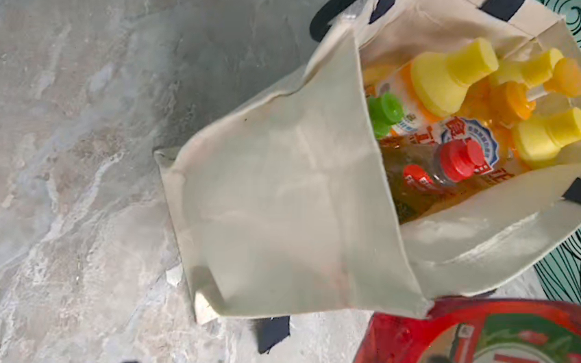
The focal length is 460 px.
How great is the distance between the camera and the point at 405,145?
1.358 ft

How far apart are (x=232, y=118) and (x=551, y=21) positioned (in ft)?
1.09

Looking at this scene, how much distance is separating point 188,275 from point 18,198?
0.15 meters

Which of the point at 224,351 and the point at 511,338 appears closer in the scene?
the point at 511,338

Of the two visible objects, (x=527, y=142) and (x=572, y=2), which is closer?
(x=527, y=142)

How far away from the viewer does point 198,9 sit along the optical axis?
50.4cm

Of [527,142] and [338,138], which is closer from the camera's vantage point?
[338,138]

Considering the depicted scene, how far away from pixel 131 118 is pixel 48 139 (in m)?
0.07

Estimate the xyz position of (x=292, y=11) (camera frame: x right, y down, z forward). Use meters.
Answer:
(0.001, -0.213, 0.594)

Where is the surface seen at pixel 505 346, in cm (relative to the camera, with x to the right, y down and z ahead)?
(8.9, 6.3, 20.4)

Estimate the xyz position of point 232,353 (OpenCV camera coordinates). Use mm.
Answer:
(-52, 139, 430)

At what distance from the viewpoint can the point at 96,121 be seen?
40.8cm

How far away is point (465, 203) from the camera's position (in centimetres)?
36.7

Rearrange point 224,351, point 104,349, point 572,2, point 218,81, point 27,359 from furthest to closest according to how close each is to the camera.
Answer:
point 572,2, point 218,81, point 224,351, point 104,349, point 27,359

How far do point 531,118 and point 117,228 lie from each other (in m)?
0.39

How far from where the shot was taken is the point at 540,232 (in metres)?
0.35

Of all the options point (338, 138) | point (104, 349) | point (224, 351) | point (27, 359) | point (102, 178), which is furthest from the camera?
point (224, 351)

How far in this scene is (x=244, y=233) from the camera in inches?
13.51

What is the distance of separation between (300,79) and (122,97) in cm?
22.8

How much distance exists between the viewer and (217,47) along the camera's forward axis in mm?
506

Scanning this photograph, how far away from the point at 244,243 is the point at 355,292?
0.10m

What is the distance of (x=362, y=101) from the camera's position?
0.24 m

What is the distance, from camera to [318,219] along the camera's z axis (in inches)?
11.09
